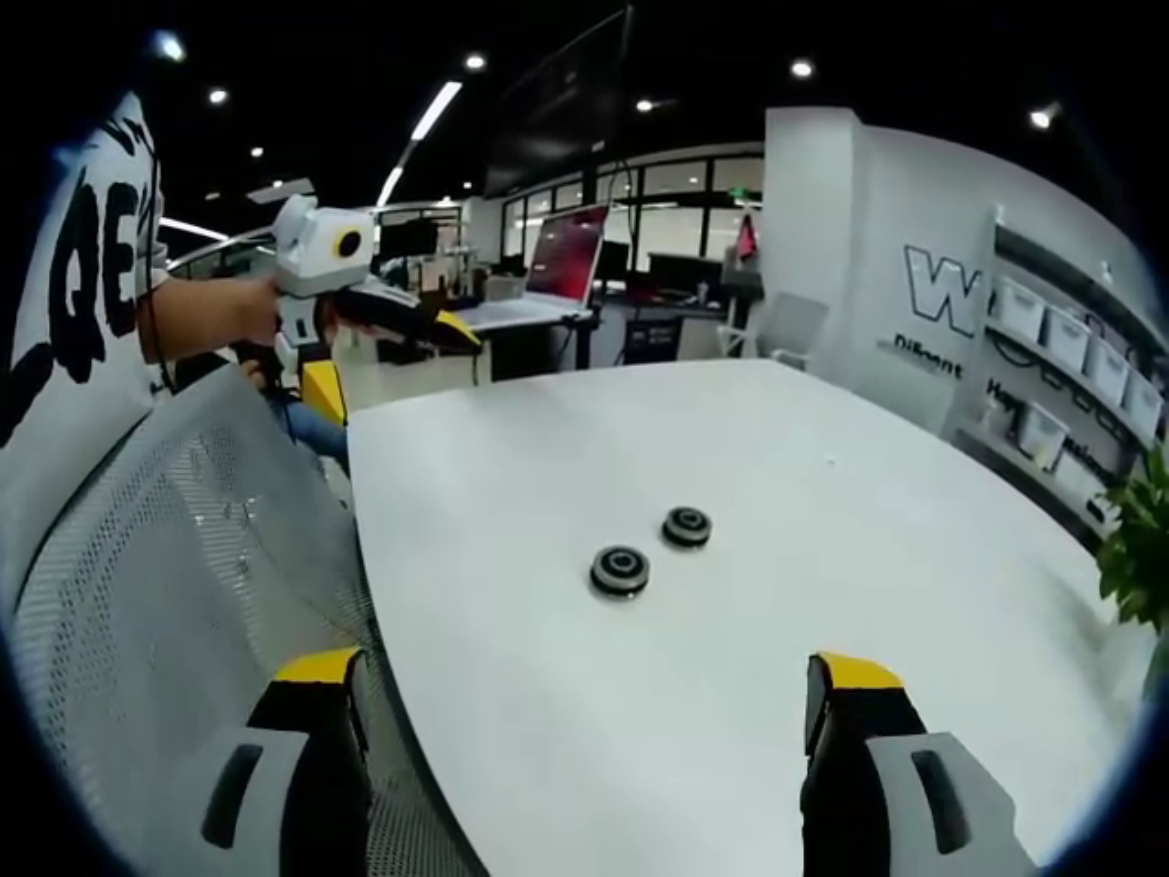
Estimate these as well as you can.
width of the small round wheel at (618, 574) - 0.041 metres
